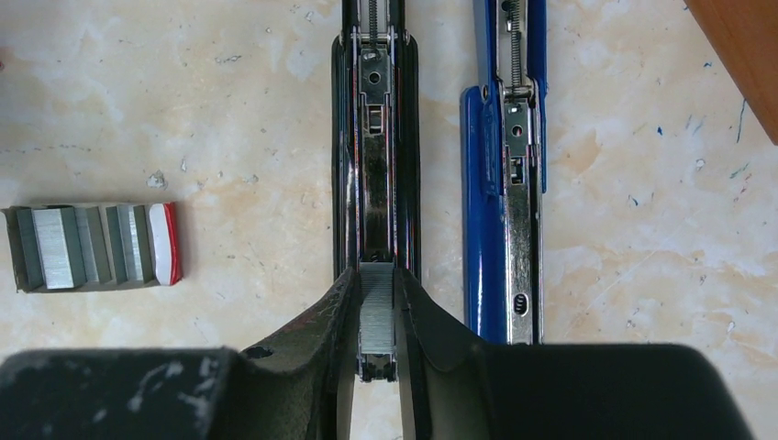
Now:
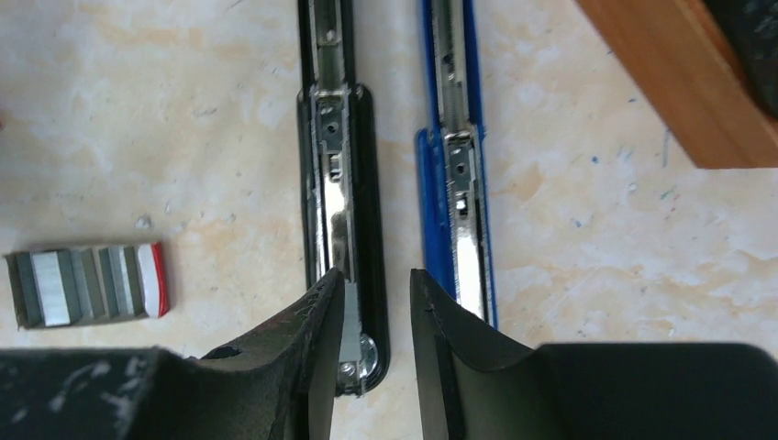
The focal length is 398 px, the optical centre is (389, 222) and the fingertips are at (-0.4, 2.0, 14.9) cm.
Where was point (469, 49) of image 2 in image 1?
out of view
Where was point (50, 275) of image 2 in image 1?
[53, 234]
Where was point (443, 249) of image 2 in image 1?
[489, 222]
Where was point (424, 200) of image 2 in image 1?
[468, 167]
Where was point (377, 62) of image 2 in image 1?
[423, 10]
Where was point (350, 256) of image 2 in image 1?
[386, 225]
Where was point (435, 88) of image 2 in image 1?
[493, 37]
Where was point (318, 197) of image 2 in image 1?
[355, 156]
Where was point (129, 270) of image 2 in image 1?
[139, 232]
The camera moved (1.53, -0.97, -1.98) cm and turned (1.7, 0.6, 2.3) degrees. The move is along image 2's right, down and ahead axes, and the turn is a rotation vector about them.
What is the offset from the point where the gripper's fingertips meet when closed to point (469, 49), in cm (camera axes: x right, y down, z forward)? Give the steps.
In image 1: out of view, so can't triangulate
Estimated depth ≈ 17.3 cm
Right of the camera = (x - centre x) · depth / focal length = (469 - 389) · 17.3 / 398 = 3.5 cm
Down from the camera = (y - centre y) · depth / focal length = (49 - 222) · 17.3 / 398 = -7.5 cm
Offset = (right, down, depth) - fingertips = (3.5, -7.5, 17.3) - (-0.4, 2.0, 14.9) = (3.9, -9.5, 2.4) cm
If I closed now, would that point be between the fingertips? no
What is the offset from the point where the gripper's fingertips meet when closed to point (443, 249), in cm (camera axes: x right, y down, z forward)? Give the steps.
In image 1: (489, 222)
Lens distortion: small
Corrected for the turn = (489, 222) rotated by (-1.7, -0.6, -2.3) degrees = (485, 230)
Disparity in x = 485 - 443 = 42 px
Pixels from centre = 485 - 389 = 96 px
Depth = (focal length · move right - pixels from centre · move ahead) / disparity = (398 · 1.53 - 96 · (-1.98)) / 42 = (608.94 - (-190.08)) / 42 = 799.02 / 42 = 19.0 cm
Right of the camera = (x - centre x) · depth / focal length = (443 - 389) · 19.0 / 398 = 2.6 cm
Down from the camera = (y - centre y) · depth / focal length = (249 - 222) · 19.0 / 398 = 1.3 cm
Offset = (right, down, depth) - fingertips = (2.6, 1.3, 19.0) - (-0.4, 2.0, 14.9) = (3.0, -0.7, 4.1) cm
If I closed now, would that point be between the fingertips? no
